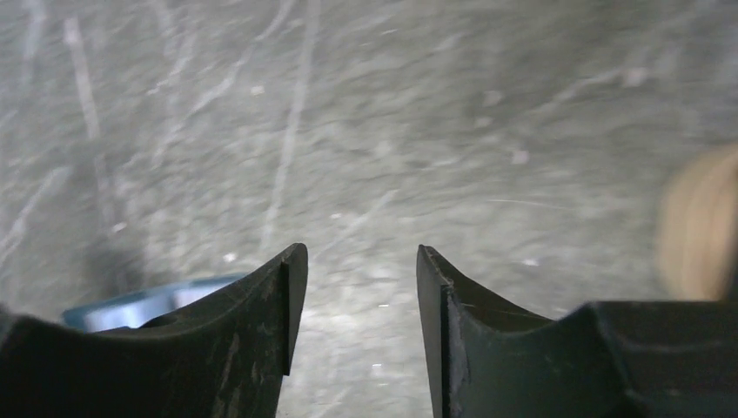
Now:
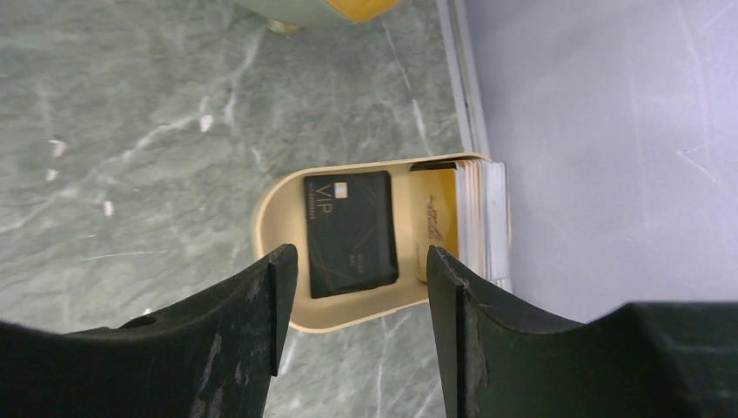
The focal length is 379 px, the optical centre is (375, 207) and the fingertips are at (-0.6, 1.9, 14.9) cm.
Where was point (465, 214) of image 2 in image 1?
out of view
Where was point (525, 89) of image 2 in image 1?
out of view
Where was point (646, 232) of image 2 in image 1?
out of view
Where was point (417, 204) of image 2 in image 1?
out of view
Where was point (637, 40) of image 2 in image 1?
out of view
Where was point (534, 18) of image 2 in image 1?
out of view
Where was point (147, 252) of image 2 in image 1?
[543, 204]
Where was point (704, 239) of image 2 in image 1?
out of view
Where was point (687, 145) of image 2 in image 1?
out of view
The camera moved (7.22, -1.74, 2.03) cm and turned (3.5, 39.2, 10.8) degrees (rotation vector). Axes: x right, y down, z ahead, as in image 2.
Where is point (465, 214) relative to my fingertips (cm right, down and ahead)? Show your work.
Same point in image 1: out of view, so can't triangulate
Estimated depth ≈ 25.8 cm
Right of the camera = (x − centre x) × depth ÷ focal length = (465 − 375) × 25.8 ÷ 379 = 6.1 cm
Down from the camera = (y − centre y) × depth ÷ focal length = (214 − 207) × 25.8 ÷ 379 = 0.5 cm
From the fingertips = (right, down, depth) − fingertips = (6.1, 0.5, 25.8) − (-0.6, 1.9, 14.9) = (6.7, -1.4, 10.9) cm
Is that point where the fingertips would close? no
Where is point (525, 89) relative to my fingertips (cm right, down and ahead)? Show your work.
Same point in image 1: out of view, so can't triangulate
Estimated depth ≈ 32.8 cm
Right of the camera = (x − centre x) × depth ÷ focal length = (525 − 375) × 32.8 ÷ 379 = 13.0 cm
Down from the camera = (y − centre y) × depth ÷ focal length = (89 − 207) × 32.8 ÷ 379 = -10.2 cm
From the fingertips = (right, down, depth) − fingertips = (13.0, -10.2, 32.8) − (-0.6, 1.9, 14.9) = (13.6, -12.1, 17.9) cm
Is that point where the fingertips would close? no
